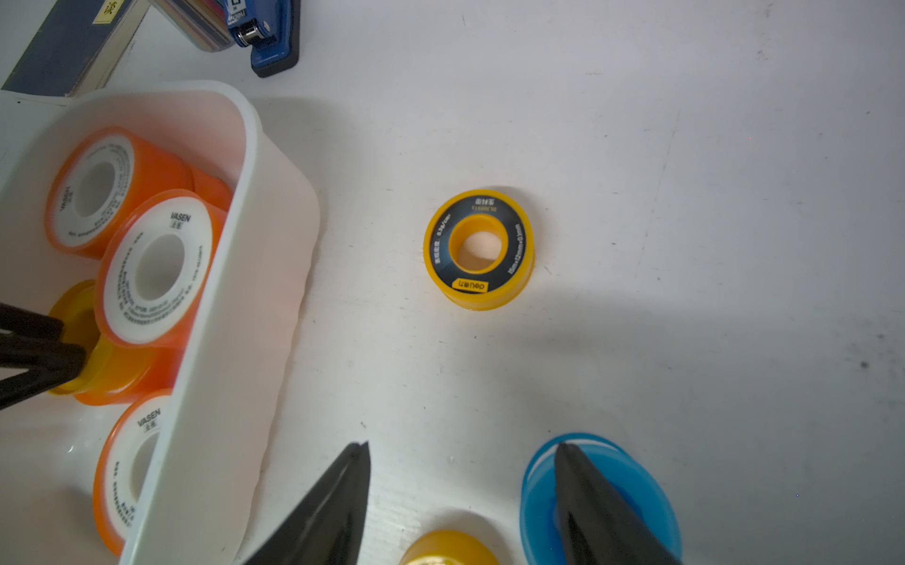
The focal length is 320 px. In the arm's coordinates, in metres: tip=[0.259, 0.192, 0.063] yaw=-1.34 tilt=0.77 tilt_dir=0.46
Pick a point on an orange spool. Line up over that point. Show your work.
Orange spool: pixel (118, 169)
Going straight down, the gripper lands at: (483, 430)
Error right in the image ≈ -0.192 m
Error up in the image ≈ 0.124 m
Image right, in the arm's axes = (cos(yaw), sin(yaw)) = (cos(-1.34), sin(-1.34)) = (0.229, -0.973)
Image up, in the arm's axes = (-sin(yaw), cos(yaw)) = (0.973, 0.229)
Move = error right × image right + error up × image up = -0.192 × (0.229, -0.973) + 0.124 × (0.973, 0.229) = (0.077, 0.215) m
Goal = tip + move = (0.259, 0.192) + (0.077, 0.215) = (0.336, 0.407) m
Distance to move = √(0.077² + 0.215²) = 0.228 m
Lined up to begin with (within 0.02 m)? 0.228 ≥ 0.02, so no
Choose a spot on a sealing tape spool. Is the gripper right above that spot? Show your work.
Sealing tape spool: pixel (479, 287)
Going straight down, the gripper lands at: (483, 430)
Error right in the image ≈ 0.002 m
Error up in the image ≈ 0.061 m
Image right, in the arm's axes = (cos(yaw), sin(yaw)) = (cos(-1.34), sin(-1.34)) = (0.229, -0.973)
Image up, in the arm's axes = (-sin(yaw), cos(yaw)) = (0.973, 0.229)
Move = error right × image right + error up × image up = 0.002 × (0.229, -0.973) + 0.061 × (0.973, 0.229) = (0.060, 0.012) m
Goal = tip + move = (0.259, 0.192) + (0.060, 0.012) = (0.319, 0.204) m
Distance to move = √(0.060² + 0.012²) = 0.061 m
Lined up (within 0.02 m)? 0.061 ≥ 0.02, so no
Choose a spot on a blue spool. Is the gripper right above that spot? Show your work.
Blue spool: pixel (627, 475)
Going straight down, the gripper lands at: (483, 430)
Error right in the image ≈ 0.055 m
Error up in the image ≈ -0.010 m
Image right, in the arm's axes = (cos(yaw), sin(yaw)) = (cos(-1.34), sin(-1.34)) = (0.229, -0.973)
Image up, in the arm's axes = (-sin(yaw), cos(yaw)) = (0.973, 0.229)
Move = error right × image right + error up × image up = 0.055 × (0.229, -0.973) + (-0.010) × (0.973, 0.229) = (0.003, -0.056) m
Goal = tip + move = (0.259, 0.192) + (0.003, -0.056) = (0.262, 0.136) m
Distance to move = √(0.003² + (-0.056)²) = 0.056 m
Lined up (within 0.02 m)? 0.056 ≥ 0.02, so no
